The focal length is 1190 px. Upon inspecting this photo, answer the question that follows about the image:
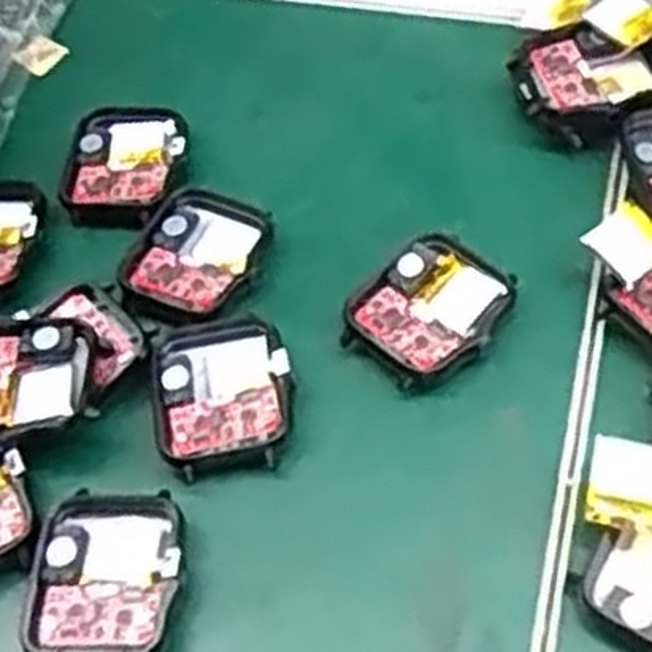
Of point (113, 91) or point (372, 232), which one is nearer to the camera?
point (372, 232)

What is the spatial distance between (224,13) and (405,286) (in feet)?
0.491

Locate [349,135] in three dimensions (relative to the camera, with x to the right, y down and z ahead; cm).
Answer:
(0.8, -6.4, 39.4)

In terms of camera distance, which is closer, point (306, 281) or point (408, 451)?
point (408, 451)

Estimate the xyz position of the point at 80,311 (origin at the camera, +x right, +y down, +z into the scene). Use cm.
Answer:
(-7.1, -0.4, 34.6)

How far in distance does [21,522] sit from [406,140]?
0.555 ft

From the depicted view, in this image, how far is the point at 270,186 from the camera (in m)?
0.384

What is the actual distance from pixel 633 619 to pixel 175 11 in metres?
0.274

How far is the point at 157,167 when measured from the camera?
1.252ft

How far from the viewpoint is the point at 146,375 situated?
0.339 m

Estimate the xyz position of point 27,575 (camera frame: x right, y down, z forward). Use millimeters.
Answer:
(-77, 63, 313)

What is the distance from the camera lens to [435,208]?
36.9 centimetres

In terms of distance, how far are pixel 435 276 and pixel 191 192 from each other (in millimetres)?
82

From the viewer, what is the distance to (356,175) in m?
0.385

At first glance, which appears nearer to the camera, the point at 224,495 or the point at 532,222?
the point at 224,495

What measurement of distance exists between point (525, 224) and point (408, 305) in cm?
4.8

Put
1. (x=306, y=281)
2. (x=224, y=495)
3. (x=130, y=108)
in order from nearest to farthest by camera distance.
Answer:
(x=224, y=495)
(x=306, y=281)
(x=130, y=108)

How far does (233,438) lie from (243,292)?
48 millimetres

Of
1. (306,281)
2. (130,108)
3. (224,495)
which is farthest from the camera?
(130,108)

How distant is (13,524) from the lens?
0.320 m

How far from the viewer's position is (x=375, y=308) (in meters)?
0.345

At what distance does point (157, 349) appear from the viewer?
341 mm

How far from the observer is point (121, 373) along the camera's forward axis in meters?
0.338
